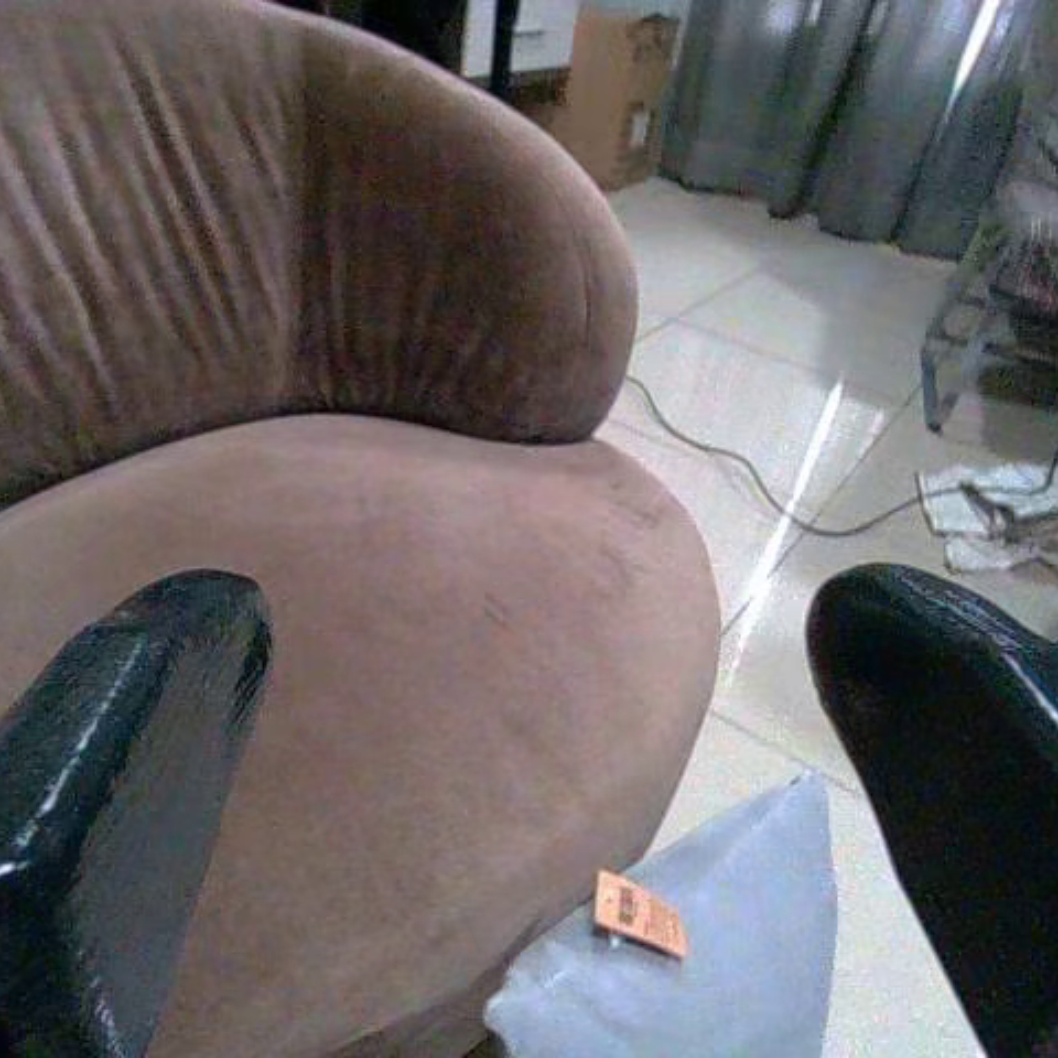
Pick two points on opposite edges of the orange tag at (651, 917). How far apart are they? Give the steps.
Actual size ≈ 5.3 cm
Opposite edges: (596, 896), (685, 931)
Size in pixels = sqrt((685 - 596)^2 + (931 - 896)^2) = 96 px
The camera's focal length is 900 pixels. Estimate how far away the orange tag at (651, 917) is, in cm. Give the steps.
Distance = focal length * actual size / size in pixels = 900 * 5.3 / 96 = 49.7 cm
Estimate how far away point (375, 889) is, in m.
0.477
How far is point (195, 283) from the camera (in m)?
0.769
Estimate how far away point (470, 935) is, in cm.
48.7
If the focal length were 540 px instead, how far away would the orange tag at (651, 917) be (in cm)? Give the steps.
Distance = focal length * actual size / size in pixels = 540 * 5.3 / 96 = 29.8 cm
